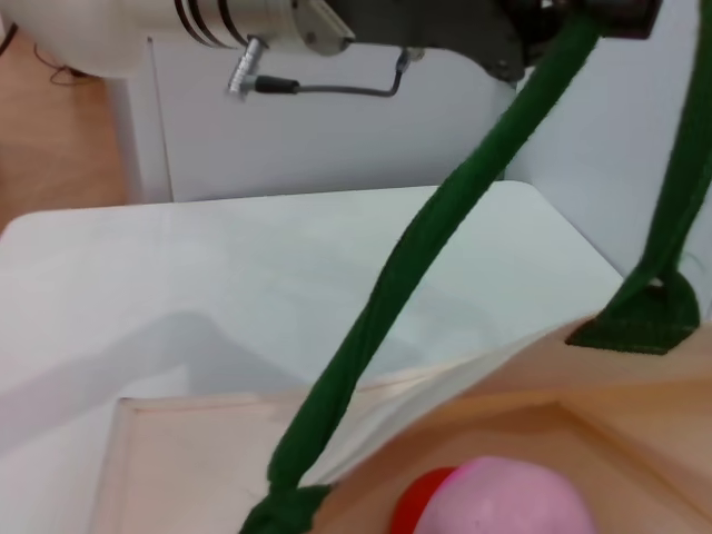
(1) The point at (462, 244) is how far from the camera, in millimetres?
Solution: 676 mm
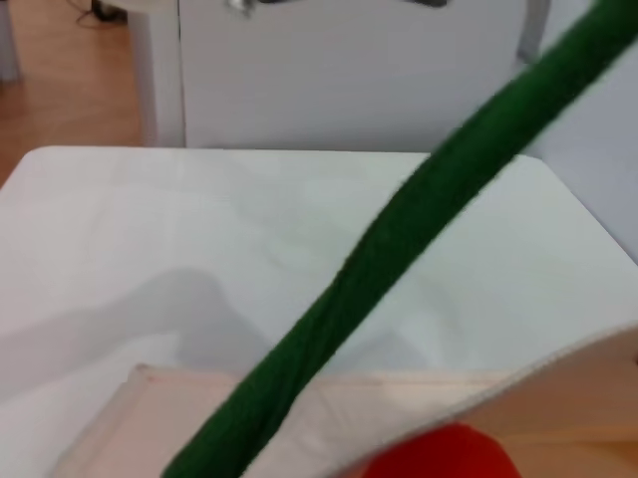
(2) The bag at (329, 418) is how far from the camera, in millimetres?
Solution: 372 mm
